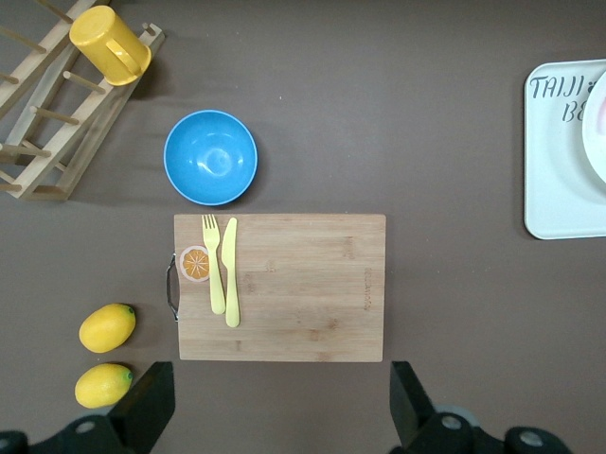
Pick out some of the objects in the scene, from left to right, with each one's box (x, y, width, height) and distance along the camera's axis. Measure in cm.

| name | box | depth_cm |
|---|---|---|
| wooden mug rack | [0, 0, 165, 201] | 49.6 |
| yellow mug | [69, 6, 83, 80] | 44.3 |
| yellow lemon | [75, 363, 58, 46] | 55.8 |
| yellow lemon | [79, 304, 56, 49] | 55.3 |
| blue bowl | [164, 110, 94, 95] | 56.1 |
| wooden cutting board | [174, 214, 211, 148] | 57.5 |
| orange slice | [180, 245, 29, 37] | 57.3 |
| yellow fork | [202, 215, 23, 100] | 56.8 |
| yellow knife | [222, 218, 18, 109] | 57.0 |
| white tray | [525, 60, 81, 179] | 56.6 |

